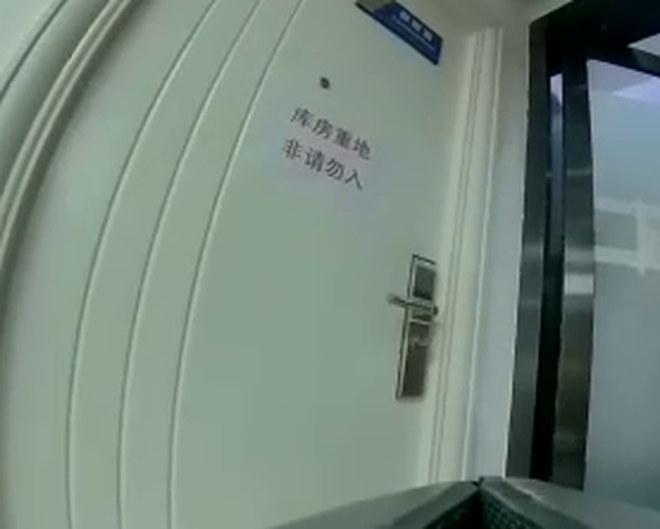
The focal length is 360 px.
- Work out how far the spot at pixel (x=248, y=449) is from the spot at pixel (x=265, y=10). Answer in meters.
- 0.862 m.
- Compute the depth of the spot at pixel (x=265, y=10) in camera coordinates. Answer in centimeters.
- 74.3 cm.
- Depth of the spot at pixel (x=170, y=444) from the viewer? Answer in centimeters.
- 56.0 cm.
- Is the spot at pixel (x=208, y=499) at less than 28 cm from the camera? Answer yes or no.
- No.
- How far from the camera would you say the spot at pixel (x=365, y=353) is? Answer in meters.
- 0.740 m.
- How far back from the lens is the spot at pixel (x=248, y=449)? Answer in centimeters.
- 60.8 cm.
